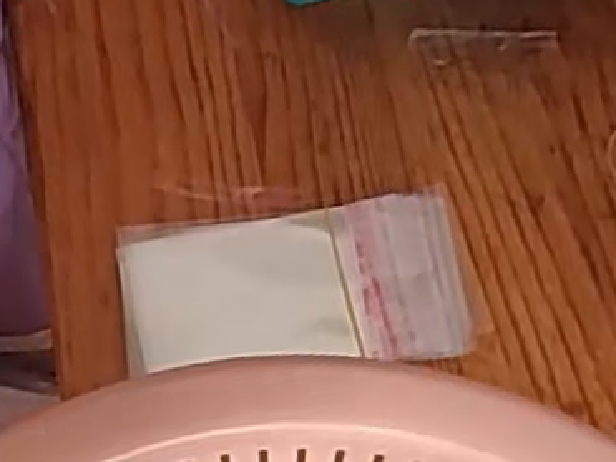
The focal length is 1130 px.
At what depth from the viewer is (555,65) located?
0.44m

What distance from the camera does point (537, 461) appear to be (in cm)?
27.3

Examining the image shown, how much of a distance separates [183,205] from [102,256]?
1.38 inches

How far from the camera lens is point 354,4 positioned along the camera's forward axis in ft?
1.47

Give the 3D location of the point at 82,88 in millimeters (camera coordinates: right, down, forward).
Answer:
(-85, -53, 432)

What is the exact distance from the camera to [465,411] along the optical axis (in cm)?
27.5

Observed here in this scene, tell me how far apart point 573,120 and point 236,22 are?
0.13 meters

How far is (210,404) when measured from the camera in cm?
27.6

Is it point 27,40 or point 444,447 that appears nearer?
point 444,447

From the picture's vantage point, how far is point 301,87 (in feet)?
1.43

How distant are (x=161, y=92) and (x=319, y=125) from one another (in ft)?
0.20

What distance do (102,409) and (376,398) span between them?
67 millimetres

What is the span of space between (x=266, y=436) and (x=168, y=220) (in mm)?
147

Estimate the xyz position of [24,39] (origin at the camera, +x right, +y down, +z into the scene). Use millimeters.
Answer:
(-109, -73, 439)

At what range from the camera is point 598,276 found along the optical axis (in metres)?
0.41

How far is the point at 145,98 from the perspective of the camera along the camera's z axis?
432mm

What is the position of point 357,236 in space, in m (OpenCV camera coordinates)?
(0.018, 0.002, 0.408)

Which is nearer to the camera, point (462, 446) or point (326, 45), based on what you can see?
point (462, 446)

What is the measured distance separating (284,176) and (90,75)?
0.278 ft

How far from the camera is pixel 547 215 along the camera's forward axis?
0.42 m
